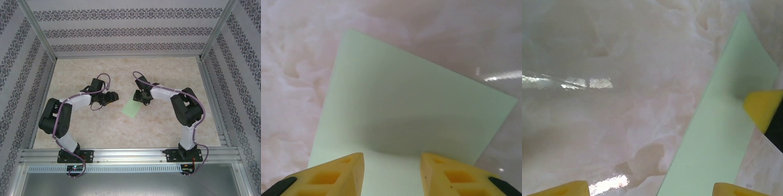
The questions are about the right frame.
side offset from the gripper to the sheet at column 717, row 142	5.9 cm right
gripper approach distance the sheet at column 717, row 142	10.0 cm
